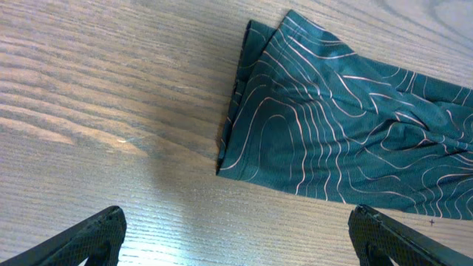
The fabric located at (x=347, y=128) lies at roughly 239 mm from the camera.
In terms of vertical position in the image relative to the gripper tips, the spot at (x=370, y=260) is further down.
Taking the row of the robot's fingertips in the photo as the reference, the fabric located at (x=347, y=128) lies above it.
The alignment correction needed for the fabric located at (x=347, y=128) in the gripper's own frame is 110 mm right and 29 mm down.
